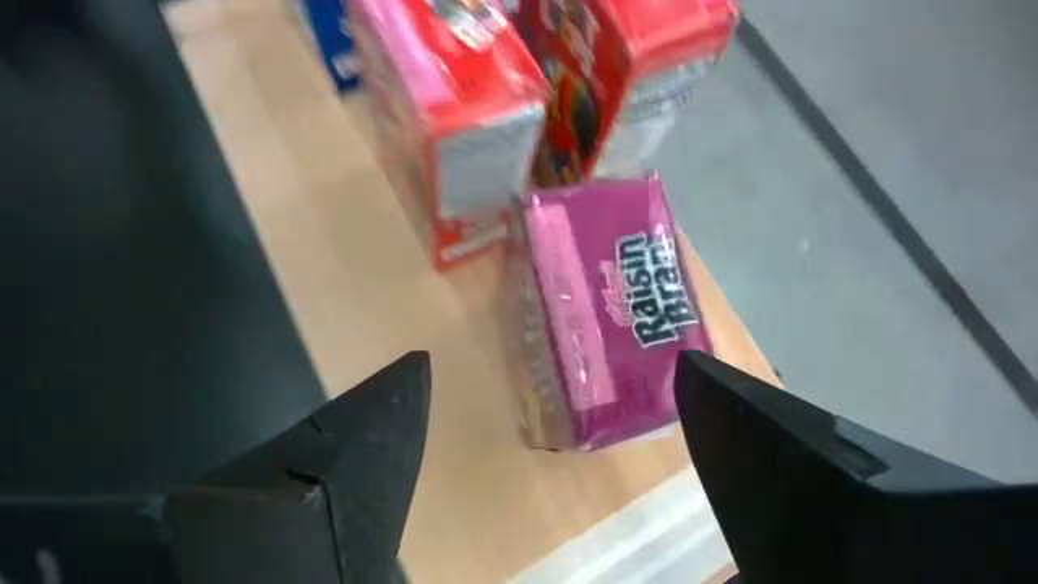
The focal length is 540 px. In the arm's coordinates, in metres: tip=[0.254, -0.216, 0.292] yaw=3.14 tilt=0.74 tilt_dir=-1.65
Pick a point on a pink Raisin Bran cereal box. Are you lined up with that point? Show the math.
Pink Raisin Bran cereal box: pixel (610, 318)
Going straight down, the gripper lands at: (555, 408)
Gap right in the image: about 0.015 m
Gap up in the image: about 0.023 m
Image right, in the arm's axes = (cos(yaw), sin(yaw)) = (cos(3.14), sin(3.14)) = (-1.000, 0.002)
Image up, in the arm's axes = (-sin(yaw), cos(yaw)) = (-0.002, -1.000)
Move = gap right * image right + gap up * image up = 0.015 * (-1.000, 0.002) + 0.023 * (-0.002, -1.000) = (-0.015, -0.023) m
Goal = tip + move = (0.254, -0.216) + (-0.015, -0.023) = (0.239, -0.239) m
Length of the move = sqrt((-0.015)^2 + (-0.023)^2) = 0.027 m
Lined up (within 0.02 m)? 0.027 >= 0.02, so no
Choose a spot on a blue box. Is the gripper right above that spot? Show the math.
Blue box: pixel (333, 31)
Going straight down, the gripper lands at: (555, 408)
Gap right in the image: about -0.092 m
Gap up in the image: about 0.181 m
Image right, in the arm's axes = (cos(yaw), sin(yaw)) = (cos(3.14), sin(3.14)) = (-1.000, 0.002)
Image up, in the arm's axes = (-sin(yaw), cos(yaw)) = (-0.002, -1.000)
Move = gap right * image right + gap up * image up = -0.092 * (-1.000, 0.002) + 0.181 * (-0.002, -1.000) = (0.092, -0.181) m
Goal = tip + move = (0.254, -0.216) + (0.092, -0.181) = (0.346, -0.397) m
Length of the move = sqrt(0.092^2 + (-0.181)^2) = 0.203 m
Lined up (within 0.02 m)? 0.203 >= 0.02, so no
